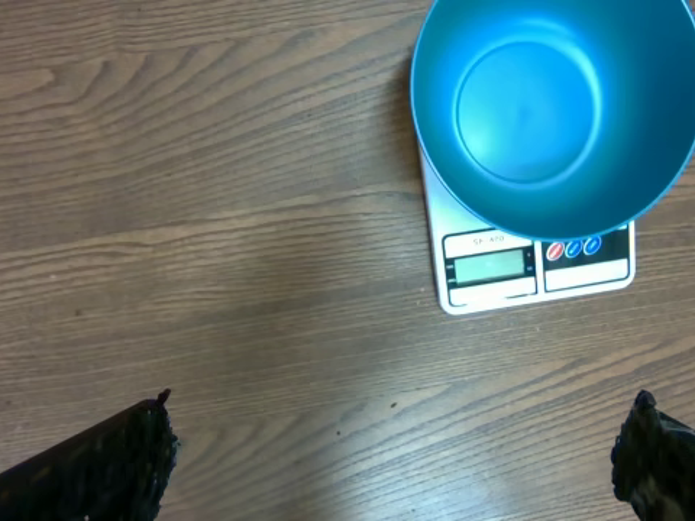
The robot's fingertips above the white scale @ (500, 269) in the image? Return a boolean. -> False
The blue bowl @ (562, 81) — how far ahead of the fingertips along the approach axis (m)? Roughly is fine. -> 0.27
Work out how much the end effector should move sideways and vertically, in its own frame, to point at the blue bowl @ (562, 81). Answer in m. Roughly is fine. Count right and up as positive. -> 0.11, 0.04
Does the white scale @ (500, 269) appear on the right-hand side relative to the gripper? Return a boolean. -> True
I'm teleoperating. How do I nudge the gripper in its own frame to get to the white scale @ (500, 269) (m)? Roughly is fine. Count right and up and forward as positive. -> 0.07, -0.09, 0.24
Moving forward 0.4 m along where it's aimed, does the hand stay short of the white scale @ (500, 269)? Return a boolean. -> False
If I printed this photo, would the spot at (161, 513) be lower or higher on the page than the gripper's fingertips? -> Lower
